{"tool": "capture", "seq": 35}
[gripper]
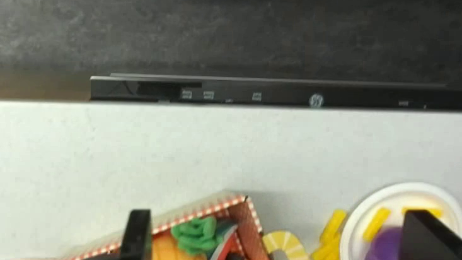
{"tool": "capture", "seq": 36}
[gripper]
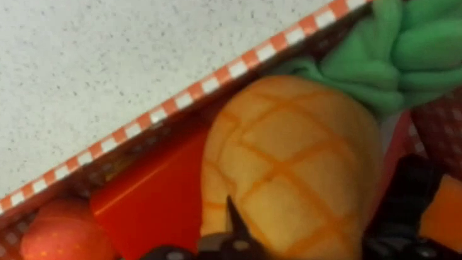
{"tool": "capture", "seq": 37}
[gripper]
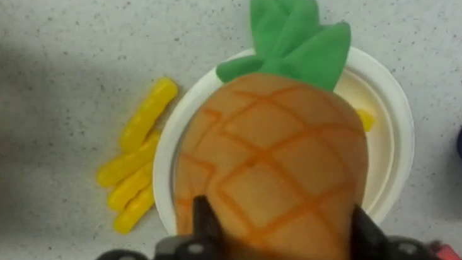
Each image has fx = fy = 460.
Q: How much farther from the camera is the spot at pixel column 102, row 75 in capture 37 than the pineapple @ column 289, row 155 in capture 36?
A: 13.4 centimetres.
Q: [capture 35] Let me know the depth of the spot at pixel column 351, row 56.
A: Roughly 156.9 centimetres.
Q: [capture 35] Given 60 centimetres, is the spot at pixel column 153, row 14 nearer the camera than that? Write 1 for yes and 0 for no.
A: 0
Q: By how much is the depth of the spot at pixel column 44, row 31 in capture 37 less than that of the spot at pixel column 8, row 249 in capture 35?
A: 33.2 centimetres.
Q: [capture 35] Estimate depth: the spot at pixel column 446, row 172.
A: Roughly 65.8 centimetres.
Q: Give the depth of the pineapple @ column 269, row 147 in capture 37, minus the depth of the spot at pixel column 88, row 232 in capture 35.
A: -45.0 centimetres.
